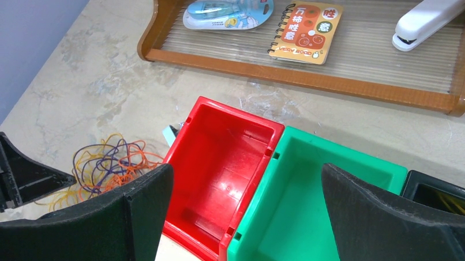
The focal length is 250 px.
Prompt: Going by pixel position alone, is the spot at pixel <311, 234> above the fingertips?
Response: No.

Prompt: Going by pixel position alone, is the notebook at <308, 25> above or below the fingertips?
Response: In the photo, the notebook at <308, 25> is above the fingertips.

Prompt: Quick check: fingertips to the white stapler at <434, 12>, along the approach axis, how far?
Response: 20.9 cm from the fingertips.

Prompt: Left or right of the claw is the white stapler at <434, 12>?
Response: That's right.

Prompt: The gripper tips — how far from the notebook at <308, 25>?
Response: I'd put it at 29.5 cm.

